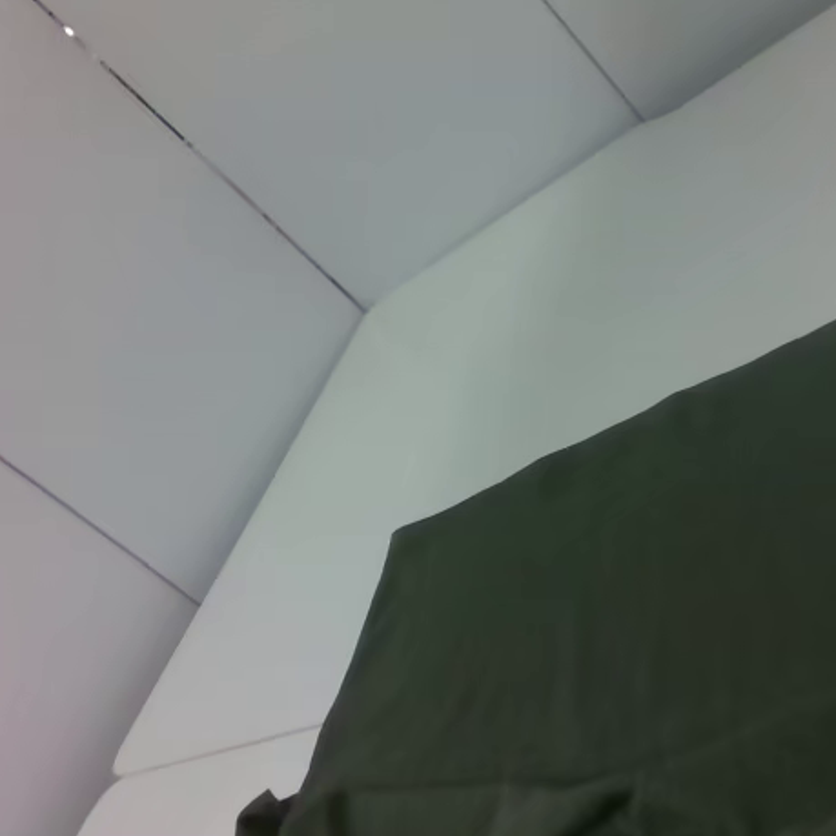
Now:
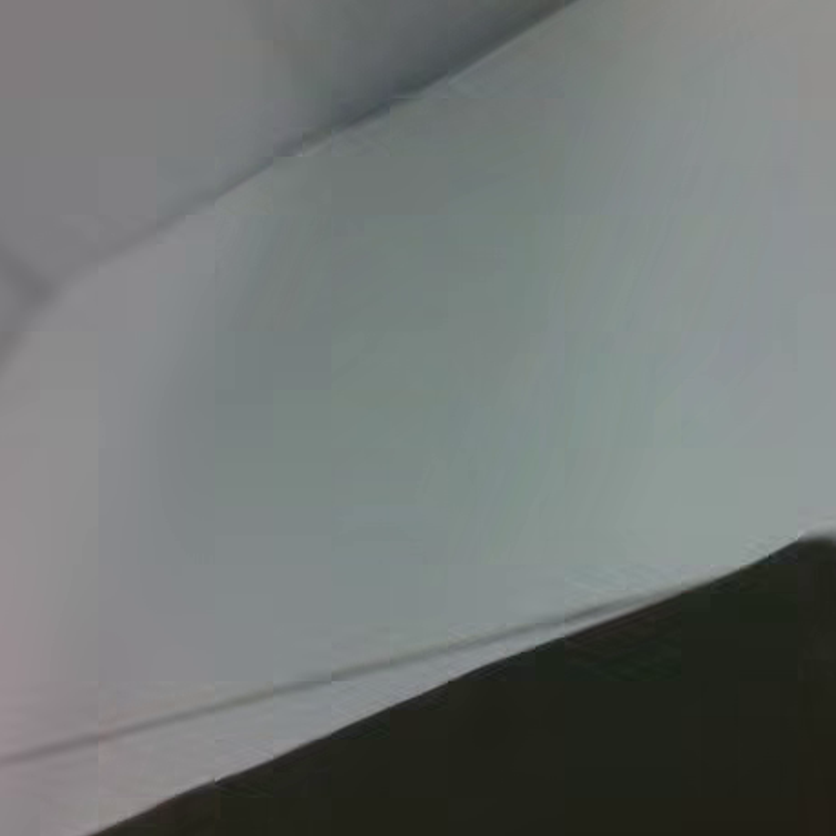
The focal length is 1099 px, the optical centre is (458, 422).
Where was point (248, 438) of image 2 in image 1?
[567, 418]
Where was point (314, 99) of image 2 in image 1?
[611, 97]
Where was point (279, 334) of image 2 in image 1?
[590, 321]
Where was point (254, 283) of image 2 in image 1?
[560, 277]
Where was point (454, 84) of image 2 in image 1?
[756, 64]
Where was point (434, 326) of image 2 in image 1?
[754, 297]
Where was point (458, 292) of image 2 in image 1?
[777, 262]
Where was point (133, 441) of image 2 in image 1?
[456, 430]
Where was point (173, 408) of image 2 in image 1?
[491, 398]
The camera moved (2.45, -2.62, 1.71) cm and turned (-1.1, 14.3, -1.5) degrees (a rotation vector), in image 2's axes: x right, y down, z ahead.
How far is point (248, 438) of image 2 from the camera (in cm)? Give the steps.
Same point in image 1: (567, 418)
Lens distortion: small
Without the rotation = (567, 418) rotated by (1.1, -14.3, 1.5) degrees = (291, 396)
Shift in x = 291 - 248 = 43 px
Pixels from centre = 291 - 458 = -167 px
Depth = (focal length * move right - pixels from centre * move ahead) / shift = (1099 * 2.45 - (-167) * 1.71) / 43 = (2692.55 - (-285.57)) / 43 = 2978.12 / 43 = 69.3 cm
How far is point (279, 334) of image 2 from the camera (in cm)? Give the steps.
Same point in image 1: (590, 321)
Lens distortion: small
Without the rotation = (590, 321) rotated by (1.1, -14.3, 1.5) degrees = (317, 299)
Shift in x = 317 - 279 = 38 px
Pixels from centre = 317 - 458 = -141 px
Depth = (focal length * move right - pixels from centre * move ahead) / shift = (1099 * 2.45 - (-141) * 1.71) / 38 = (2692.55 - (-241.11)) / 38 = 2933.66 / 38 = 77.2 cm
